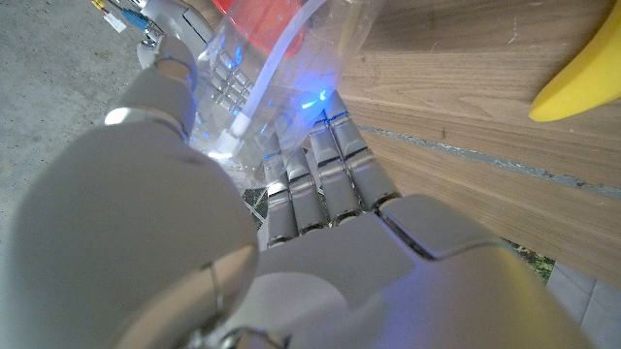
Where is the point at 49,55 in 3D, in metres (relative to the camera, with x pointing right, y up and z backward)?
(-0.637, 0.284, -0.542)

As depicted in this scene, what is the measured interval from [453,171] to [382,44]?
23.3cm

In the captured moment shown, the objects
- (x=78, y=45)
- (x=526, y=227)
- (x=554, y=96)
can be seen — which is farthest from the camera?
(x=78, y=45)

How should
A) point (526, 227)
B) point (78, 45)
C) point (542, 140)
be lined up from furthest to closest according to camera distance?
point (78, 45) > point (526, 227) > point (542, 140)

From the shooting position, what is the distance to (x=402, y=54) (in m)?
0.24

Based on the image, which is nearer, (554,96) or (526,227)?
(554,96)

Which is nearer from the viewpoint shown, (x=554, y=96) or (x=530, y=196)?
(x=554, y=96)

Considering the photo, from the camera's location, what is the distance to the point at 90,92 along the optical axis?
602mm

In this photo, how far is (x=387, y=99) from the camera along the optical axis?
1.030 ft

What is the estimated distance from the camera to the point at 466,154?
307 millimetres

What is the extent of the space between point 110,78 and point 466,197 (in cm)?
92.7

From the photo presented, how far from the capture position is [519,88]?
0.19 meters

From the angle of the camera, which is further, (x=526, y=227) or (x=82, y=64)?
(x=82, y=64)

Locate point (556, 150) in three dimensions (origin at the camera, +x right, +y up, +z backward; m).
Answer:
(0.252, 0.027, -0.219)

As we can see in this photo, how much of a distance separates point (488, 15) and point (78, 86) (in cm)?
86.8

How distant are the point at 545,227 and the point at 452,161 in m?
0.16

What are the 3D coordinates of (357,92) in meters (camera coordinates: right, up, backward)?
(0.082, 0.127, -0.345)

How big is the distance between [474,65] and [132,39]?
0.82 meters

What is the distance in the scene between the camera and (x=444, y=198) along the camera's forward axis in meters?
0.46

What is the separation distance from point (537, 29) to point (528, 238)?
1.259 ft

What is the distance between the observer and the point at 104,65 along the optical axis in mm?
602

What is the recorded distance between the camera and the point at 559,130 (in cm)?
20.0

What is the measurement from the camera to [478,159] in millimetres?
298
